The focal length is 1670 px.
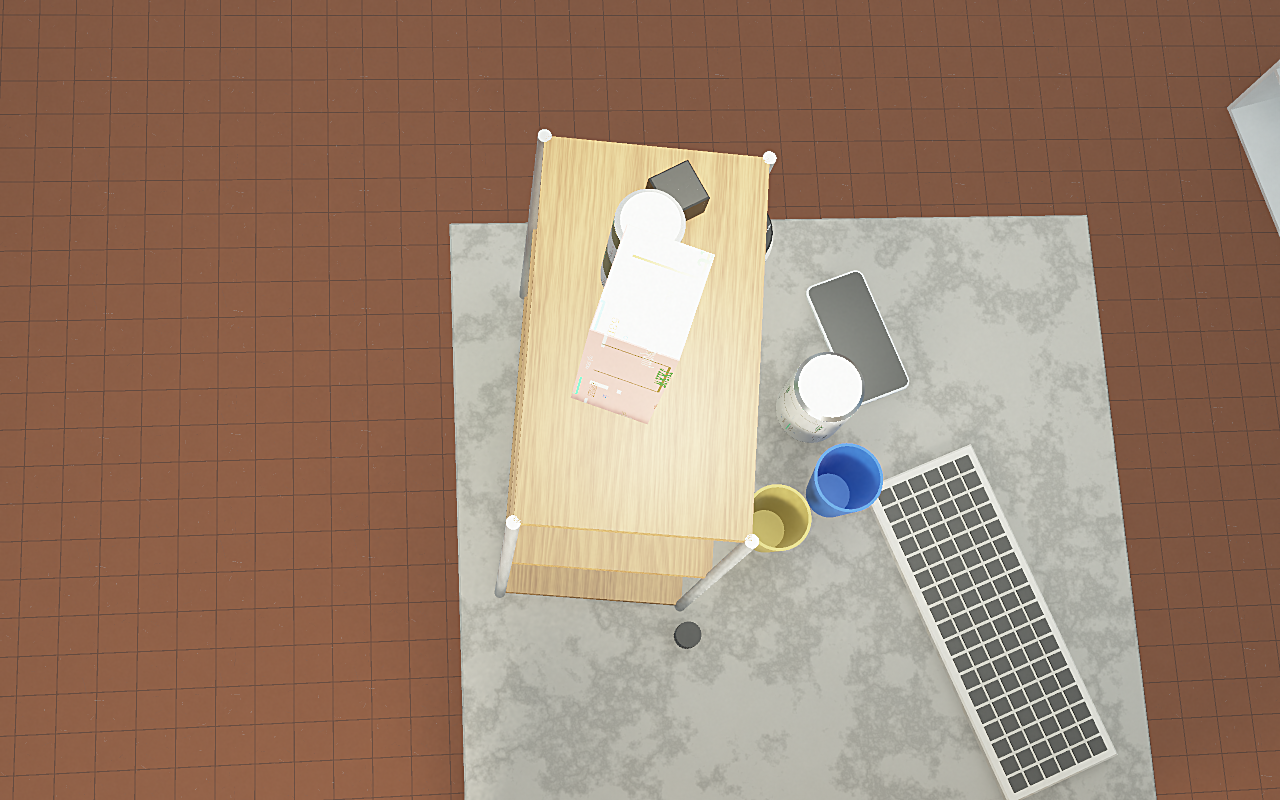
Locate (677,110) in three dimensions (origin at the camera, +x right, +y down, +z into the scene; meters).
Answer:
(0.064, -0.492, 2.835)

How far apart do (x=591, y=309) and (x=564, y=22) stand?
161.5cm

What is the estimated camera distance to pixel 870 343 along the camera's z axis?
1824mm

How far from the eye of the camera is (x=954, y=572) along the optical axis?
1765 mm

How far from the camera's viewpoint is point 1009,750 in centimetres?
172.6

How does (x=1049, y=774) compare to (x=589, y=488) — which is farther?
(x=1049, y=774)

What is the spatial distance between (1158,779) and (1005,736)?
1053 millimetres

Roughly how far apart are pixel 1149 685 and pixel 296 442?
4.657ft

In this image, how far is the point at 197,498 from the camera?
102.26 inches

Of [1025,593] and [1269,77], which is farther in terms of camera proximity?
[1269,77]

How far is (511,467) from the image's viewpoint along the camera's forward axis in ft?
5.733

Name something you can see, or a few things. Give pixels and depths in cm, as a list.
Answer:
- cube [682, 188]: 133.7 cm
- cap [687, 635]: 171.8 cm

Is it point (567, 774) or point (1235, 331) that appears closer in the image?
point (567, 774)

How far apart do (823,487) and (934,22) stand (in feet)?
4.610

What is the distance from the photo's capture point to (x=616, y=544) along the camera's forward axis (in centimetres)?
152.1

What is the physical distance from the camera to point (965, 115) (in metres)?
2.889

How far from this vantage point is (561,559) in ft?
4.961

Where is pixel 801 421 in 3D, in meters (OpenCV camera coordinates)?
(0.167, 0.022, 1.729)
